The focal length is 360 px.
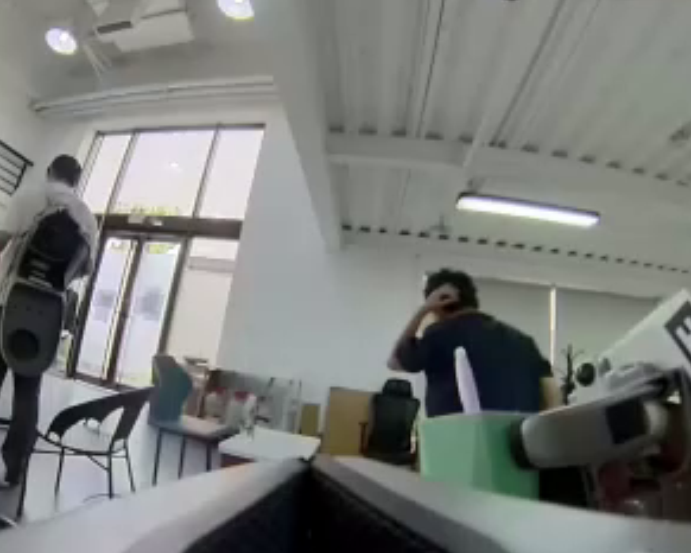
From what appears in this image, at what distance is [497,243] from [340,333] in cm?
229.1

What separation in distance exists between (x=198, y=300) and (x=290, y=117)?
3202 millimetres

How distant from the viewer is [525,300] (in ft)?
14.529

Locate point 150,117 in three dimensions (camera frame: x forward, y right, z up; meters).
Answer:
(5.162, -3.182, 2.706)

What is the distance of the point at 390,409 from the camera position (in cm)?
376.2

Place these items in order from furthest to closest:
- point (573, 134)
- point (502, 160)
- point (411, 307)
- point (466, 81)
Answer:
1. point (411, 307)
2. point (502, 160)
3. point (573, 134)
4. point (466, 81)

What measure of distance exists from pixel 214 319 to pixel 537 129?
405.4 centimetres

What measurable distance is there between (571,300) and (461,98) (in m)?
3.557

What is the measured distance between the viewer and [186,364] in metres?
3.954

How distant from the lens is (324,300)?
4329 mm

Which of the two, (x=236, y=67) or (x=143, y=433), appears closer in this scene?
(x=143, y=433)

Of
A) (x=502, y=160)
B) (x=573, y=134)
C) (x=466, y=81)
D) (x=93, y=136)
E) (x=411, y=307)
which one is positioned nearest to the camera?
(x=466, y=81)

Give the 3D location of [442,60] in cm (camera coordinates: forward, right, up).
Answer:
(184.7, 57.0, 121.0)

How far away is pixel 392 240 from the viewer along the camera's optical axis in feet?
14.865

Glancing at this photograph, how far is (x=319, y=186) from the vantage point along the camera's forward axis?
2.951 metres

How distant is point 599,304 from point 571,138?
3117 mm

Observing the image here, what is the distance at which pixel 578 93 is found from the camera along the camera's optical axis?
1.887 m

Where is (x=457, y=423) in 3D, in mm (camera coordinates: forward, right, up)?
(160, 53, -68)

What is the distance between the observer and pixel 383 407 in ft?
12.368

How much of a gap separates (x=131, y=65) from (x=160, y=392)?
5.798 metres

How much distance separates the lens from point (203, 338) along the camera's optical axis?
437.6 cm

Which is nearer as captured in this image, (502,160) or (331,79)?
(331,79)
